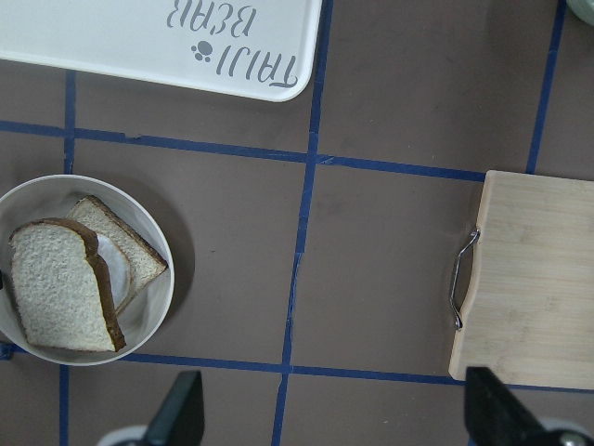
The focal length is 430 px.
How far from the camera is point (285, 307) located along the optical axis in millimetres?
477

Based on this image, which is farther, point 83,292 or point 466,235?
point 466,235

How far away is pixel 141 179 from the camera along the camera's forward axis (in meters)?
0.445

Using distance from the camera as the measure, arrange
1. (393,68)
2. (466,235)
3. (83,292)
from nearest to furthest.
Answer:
(83,292)
(393,68)
(466,235)

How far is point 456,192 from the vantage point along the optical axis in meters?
0.463

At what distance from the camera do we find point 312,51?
0.422 meters

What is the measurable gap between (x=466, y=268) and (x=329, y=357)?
0.182 m

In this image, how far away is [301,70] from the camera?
42.9cm

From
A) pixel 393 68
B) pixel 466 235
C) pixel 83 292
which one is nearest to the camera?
pixel 83 292

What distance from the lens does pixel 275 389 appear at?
49.5 centimetres

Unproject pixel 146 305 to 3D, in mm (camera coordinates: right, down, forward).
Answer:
(-165, 89, 467)

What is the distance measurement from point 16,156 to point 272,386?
36.6 cm

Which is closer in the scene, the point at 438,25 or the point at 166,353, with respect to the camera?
the point at 438,25

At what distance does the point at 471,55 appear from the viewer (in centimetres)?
43.7

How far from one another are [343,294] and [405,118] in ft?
0.651

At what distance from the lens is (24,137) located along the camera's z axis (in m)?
0.431

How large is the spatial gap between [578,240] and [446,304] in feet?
0.509

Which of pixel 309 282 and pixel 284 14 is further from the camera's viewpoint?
pixel 309 282

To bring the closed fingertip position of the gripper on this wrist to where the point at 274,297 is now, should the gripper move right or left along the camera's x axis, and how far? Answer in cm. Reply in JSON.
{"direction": "left", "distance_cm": 3.9}

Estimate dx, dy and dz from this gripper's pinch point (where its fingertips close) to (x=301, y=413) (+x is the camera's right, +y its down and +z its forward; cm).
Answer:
(-0.9, 16.4, 34.2)

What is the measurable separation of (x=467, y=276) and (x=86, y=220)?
407 millimetres

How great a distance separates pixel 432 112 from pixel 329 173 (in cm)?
12.3

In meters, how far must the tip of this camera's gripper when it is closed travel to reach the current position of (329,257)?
0.310

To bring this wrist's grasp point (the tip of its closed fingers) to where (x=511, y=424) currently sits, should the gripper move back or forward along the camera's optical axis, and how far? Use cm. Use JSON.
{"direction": "back", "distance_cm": 4.7}

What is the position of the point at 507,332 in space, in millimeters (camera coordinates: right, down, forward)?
(231, 121, 479)

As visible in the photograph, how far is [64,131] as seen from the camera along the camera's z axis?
43.2 cm

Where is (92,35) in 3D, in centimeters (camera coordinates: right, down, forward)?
(-19.9, -18.0, 41.4)
